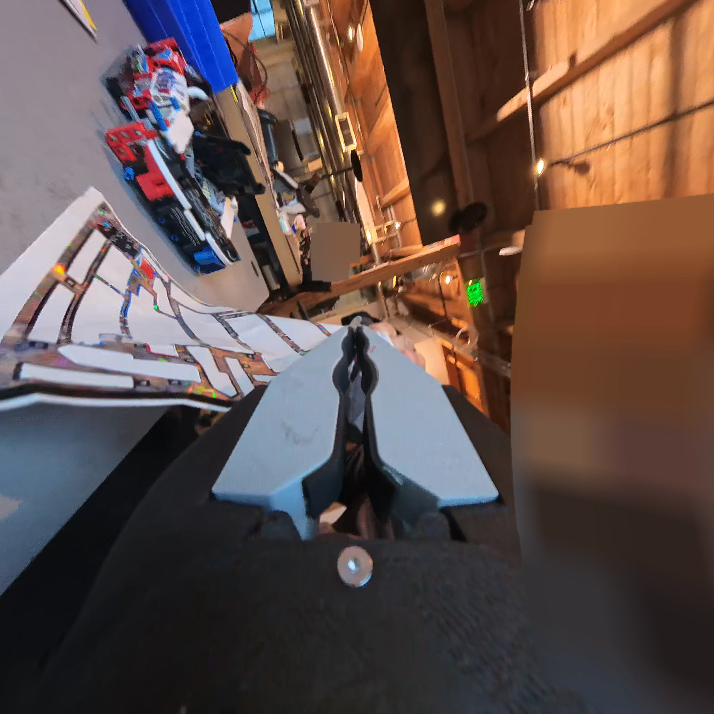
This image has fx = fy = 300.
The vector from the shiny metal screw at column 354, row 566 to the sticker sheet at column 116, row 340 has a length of 0.5 ft.
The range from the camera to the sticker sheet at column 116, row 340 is 0.4 ft.
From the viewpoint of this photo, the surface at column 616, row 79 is 7.4 ft away.
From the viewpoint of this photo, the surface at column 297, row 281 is 2.4 ft away.
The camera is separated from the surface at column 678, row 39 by 6.2 ft.
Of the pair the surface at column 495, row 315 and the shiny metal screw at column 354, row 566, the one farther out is the surface at column 495, row 315.
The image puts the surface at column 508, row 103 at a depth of 9.5 ft.
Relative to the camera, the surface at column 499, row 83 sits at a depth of 10.5 ft.
